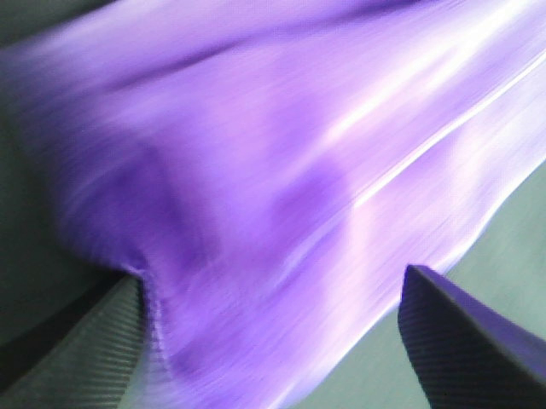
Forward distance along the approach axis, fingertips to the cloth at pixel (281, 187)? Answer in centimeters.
roughly 1.9 centimeters
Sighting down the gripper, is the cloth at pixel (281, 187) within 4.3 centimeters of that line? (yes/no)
yes
